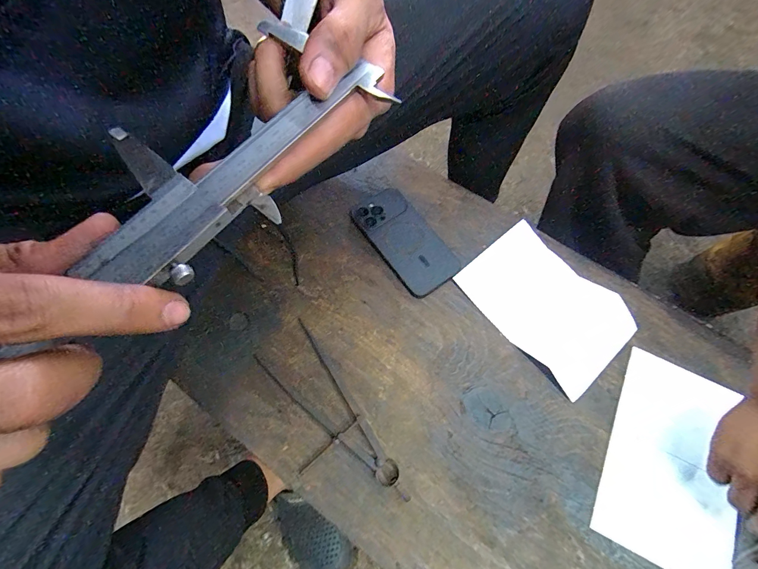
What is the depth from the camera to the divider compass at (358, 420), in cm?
39.3
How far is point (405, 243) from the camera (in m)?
0.476
